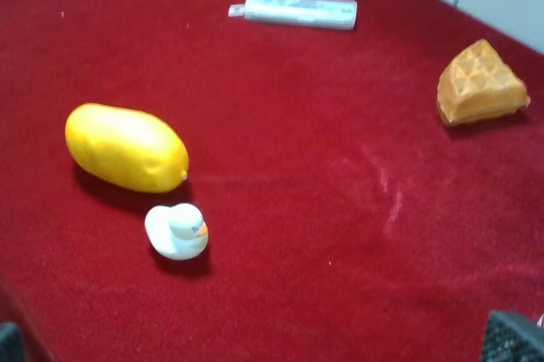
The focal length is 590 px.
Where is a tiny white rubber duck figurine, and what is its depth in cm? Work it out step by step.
Pixel: (177, 232)
Edges: (147, 234), (207, 229)
Size in the image = √((207 − 147)² + (234 − 229)²) = 60 px
True size ≈ 4.7 cm
Depth = focal length × true size ÷ size in the image = 590 × 4.7 ÷ 60 = 46.2 cm
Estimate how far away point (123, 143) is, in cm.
47.7
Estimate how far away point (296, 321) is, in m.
0.43
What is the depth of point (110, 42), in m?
0.67
